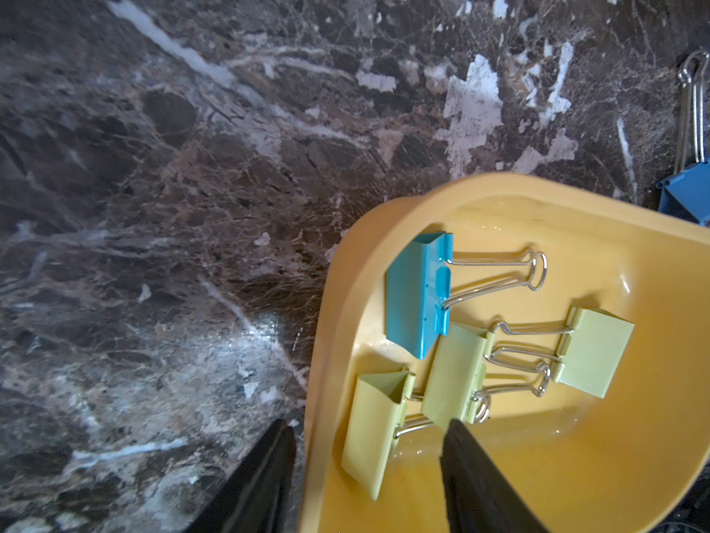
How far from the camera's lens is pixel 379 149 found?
5.23 inches

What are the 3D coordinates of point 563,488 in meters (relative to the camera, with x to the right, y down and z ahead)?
(0.130, 0.130, 0.180)

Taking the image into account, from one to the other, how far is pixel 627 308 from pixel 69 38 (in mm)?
309

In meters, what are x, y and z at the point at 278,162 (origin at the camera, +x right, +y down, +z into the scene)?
(-0.031, -0.039, 0.123)

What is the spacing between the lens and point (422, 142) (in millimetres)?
138

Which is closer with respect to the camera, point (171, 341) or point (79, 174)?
point (79, 174)

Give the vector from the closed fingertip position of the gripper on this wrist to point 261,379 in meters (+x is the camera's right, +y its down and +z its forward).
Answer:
(-0.049, 0.000, 0.050)

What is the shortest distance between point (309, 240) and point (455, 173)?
79 millimetres

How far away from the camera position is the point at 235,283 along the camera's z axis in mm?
130

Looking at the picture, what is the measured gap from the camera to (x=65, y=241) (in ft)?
0.36

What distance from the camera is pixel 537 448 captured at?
20.2 centimetres

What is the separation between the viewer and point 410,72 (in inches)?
5.04

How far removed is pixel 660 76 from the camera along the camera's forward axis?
0.17 meters

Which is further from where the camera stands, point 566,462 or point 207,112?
point 566,462

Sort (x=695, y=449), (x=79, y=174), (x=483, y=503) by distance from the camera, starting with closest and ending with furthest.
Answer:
(x=483, y=503)
(x=79, y=174)
(x=695, y=449)

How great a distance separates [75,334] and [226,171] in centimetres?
8.1

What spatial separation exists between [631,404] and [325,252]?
22.5 cm

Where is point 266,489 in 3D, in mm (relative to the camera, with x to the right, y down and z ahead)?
(-21, 50, 73)

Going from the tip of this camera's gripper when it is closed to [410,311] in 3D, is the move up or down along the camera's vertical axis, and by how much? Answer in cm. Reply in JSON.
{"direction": "up", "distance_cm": 3.1}

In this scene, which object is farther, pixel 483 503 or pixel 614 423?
pixel 614 423

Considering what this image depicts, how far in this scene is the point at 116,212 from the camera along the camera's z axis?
112 millimetres

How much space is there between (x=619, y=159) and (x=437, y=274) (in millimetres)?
149

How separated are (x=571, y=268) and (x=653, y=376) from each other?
8.7cm

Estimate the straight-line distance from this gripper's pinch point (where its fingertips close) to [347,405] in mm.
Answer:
63

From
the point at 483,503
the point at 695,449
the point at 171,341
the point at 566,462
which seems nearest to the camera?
the point at 483,503

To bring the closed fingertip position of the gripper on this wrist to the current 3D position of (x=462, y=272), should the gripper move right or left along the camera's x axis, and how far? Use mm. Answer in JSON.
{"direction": "right", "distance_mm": 53}

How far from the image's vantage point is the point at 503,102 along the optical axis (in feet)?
0.47
